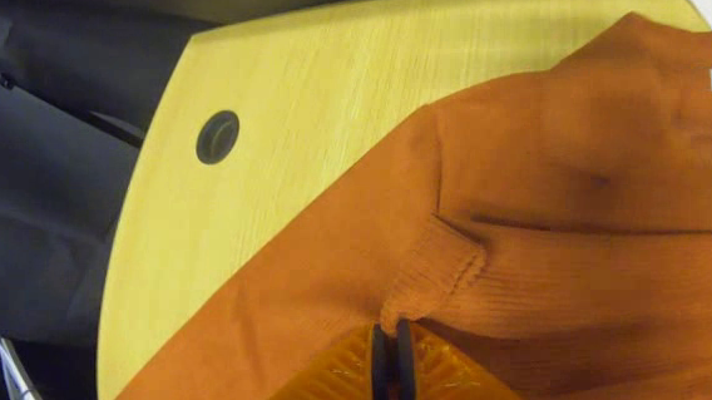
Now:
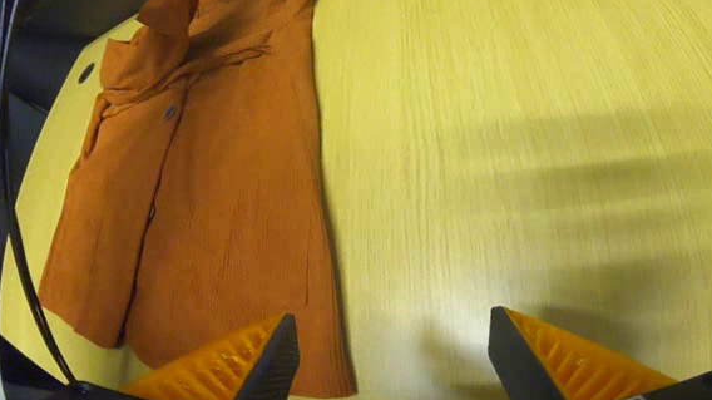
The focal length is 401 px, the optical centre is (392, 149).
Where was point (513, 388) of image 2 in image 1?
on the gripper
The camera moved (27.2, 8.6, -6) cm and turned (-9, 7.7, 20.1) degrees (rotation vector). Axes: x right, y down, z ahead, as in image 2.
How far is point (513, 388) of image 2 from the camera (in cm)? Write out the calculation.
Same point in image 1: it moves with the camera, so can't triangulate
Depth by eye ~ 10.9 cm
